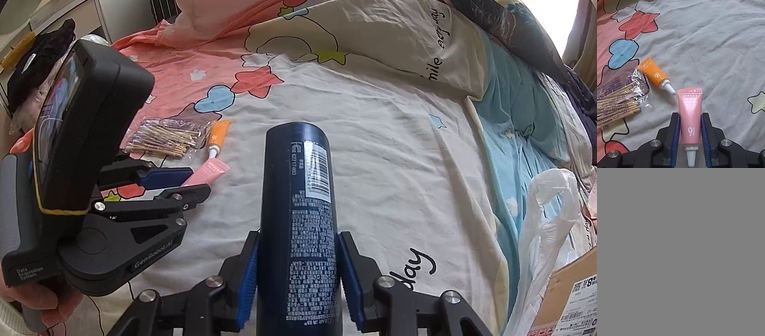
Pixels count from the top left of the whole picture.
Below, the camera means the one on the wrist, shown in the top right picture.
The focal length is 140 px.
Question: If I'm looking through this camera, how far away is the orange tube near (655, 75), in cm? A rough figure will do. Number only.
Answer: 16

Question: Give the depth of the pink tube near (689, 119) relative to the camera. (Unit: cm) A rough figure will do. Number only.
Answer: 12

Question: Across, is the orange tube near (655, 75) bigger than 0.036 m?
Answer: no

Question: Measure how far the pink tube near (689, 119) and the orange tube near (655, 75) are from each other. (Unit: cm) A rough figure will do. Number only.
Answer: 7

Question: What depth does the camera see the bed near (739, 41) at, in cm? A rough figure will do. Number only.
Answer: 19

